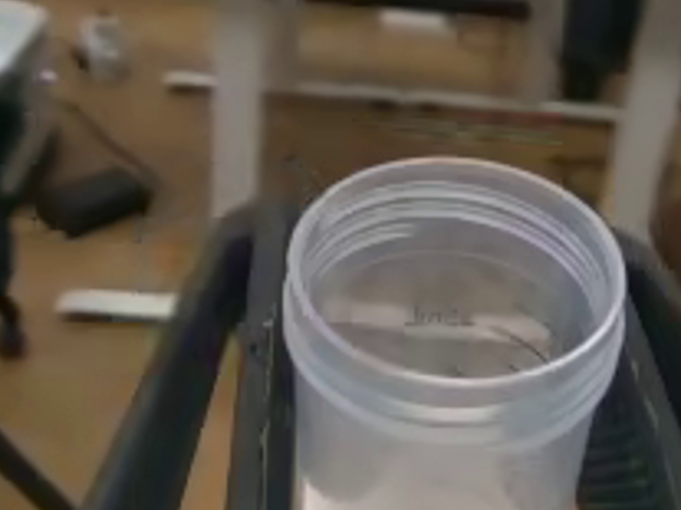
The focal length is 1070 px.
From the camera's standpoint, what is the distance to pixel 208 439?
5.119ft

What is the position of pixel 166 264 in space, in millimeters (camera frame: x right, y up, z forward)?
(-315, -19, 1936)

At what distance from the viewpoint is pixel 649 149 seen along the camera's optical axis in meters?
1.546

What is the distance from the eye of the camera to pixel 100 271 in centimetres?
190.9

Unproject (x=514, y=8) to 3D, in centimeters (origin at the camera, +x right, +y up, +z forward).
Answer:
(52.2, 73.6, 322.2)

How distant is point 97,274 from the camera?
189.7 cm

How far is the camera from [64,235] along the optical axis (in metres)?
1.997

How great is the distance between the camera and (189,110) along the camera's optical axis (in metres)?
2.496

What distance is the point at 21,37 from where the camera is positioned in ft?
6.684

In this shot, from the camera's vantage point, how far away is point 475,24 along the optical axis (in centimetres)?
309.5

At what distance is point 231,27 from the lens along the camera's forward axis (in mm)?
1503

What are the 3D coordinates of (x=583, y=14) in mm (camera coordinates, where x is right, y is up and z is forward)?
(600, 589, 2648)
